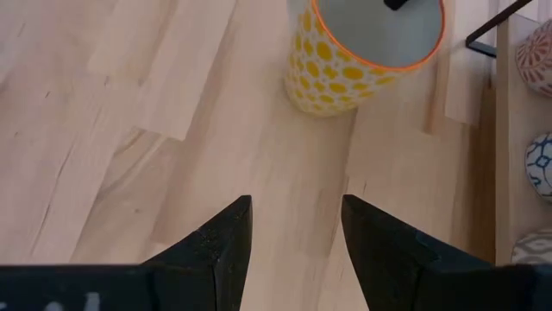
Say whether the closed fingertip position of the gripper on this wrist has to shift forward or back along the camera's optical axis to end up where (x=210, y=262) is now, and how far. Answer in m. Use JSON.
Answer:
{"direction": "back", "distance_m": 0.051}

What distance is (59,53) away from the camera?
21.5cm

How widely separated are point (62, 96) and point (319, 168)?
8.26 inches

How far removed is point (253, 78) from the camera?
24.5 cm

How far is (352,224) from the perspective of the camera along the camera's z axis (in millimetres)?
94

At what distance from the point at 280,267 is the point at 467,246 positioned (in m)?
0.177

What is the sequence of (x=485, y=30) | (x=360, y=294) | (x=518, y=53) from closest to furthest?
(x=360, y=294) → (x=518, y=53) → (x=485, y=30)

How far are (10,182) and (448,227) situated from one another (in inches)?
13.86

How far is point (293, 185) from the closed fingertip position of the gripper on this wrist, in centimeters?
12.3

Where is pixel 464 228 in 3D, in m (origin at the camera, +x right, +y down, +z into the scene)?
(0.178, 0.067, 0.258)

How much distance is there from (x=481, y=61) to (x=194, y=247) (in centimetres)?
37.0

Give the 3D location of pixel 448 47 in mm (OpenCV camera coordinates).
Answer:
(189, -119, 300)

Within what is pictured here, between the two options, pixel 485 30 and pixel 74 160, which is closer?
pixel 74 160

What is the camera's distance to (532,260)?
0.196 metres

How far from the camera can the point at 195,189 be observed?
215 millimetres

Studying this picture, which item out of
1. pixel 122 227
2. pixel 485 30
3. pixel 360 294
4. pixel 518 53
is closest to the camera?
pixel 122 227

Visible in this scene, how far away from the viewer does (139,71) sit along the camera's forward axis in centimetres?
22.5

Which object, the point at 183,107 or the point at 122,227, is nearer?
the point at 122,227

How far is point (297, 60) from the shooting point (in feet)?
0.638

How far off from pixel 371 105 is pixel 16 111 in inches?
11.29

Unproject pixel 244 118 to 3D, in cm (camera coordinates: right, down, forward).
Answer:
(-2.6, -3.2, 23.6)

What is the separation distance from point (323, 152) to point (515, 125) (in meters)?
0.166

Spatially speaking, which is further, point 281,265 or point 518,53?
point 518,53

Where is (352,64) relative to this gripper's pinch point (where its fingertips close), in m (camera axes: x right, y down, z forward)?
(0.033, -0.070, 0.045)

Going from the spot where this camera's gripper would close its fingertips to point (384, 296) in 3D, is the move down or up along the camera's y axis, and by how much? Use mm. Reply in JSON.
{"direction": "down", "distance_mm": 19}

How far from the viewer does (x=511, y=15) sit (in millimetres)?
263

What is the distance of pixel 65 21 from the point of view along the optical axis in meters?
0.221
